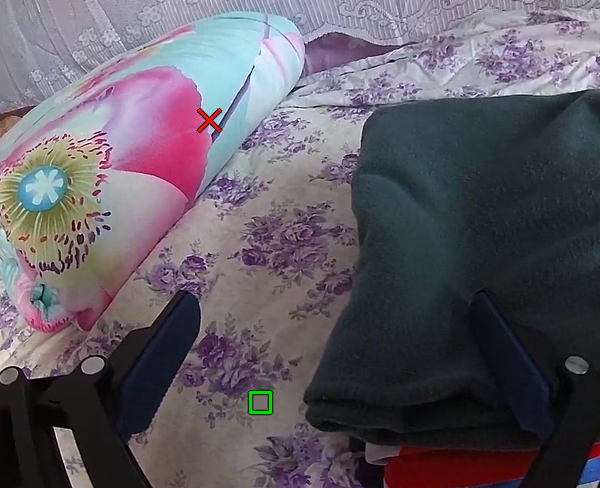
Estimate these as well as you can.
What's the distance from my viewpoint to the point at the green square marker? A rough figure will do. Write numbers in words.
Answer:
Sixteen centimetres
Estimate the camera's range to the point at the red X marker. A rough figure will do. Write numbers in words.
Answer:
Twenty-seven centimetres
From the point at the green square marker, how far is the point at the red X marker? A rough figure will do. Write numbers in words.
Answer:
Twenty-two centimetres
